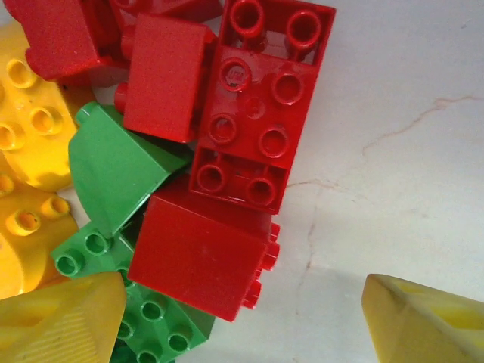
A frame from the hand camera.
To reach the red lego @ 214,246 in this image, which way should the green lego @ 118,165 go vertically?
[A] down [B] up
A
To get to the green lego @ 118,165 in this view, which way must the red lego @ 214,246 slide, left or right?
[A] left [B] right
A
